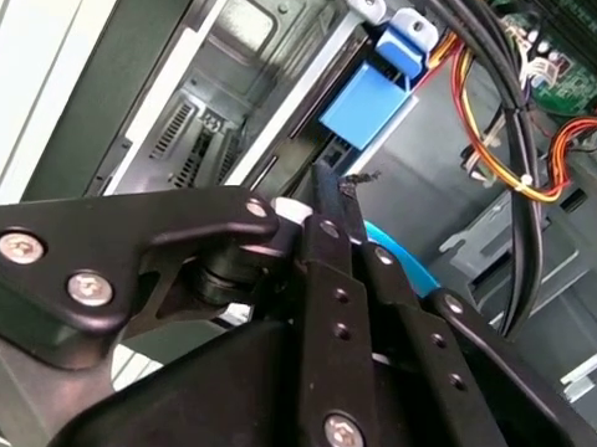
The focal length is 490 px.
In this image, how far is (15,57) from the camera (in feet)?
1.064

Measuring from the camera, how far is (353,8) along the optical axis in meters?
0.162

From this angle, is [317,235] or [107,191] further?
[107,191]

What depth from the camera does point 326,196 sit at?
14.6 cm

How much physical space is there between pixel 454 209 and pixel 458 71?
0.489 ft

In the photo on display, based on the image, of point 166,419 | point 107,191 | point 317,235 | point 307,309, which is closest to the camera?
point 166,419

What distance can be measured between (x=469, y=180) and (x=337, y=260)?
28.7 centimetres

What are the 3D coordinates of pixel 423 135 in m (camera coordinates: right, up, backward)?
(0.089, 0.062, -0.353)

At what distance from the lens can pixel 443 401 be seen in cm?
7.9

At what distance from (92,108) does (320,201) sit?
0.084 meters

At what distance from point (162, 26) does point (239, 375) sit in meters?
0.118

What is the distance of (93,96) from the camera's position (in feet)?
0.525

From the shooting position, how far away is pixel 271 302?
108 mm

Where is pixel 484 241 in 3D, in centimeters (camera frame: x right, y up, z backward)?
(12.1, -1.2, -32.4)

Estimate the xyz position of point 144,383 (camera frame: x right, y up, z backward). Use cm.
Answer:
(-2.1, -2.2, -6.7)

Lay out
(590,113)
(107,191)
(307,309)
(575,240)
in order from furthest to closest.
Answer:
(590,113)
(575,240)
(107,191)
(307,309)

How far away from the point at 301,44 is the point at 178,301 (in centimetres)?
24.7

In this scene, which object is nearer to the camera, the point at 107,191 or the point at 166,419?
the point at 166,419

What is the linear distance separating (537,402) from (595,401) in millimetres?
154

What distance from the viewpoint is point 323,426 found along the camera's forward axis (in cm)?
6.4

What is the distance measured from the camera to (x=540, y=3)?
28.7cm

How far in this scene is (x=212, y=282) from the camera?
108mm

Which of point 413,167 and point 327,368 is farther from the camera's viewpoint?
point 413,167
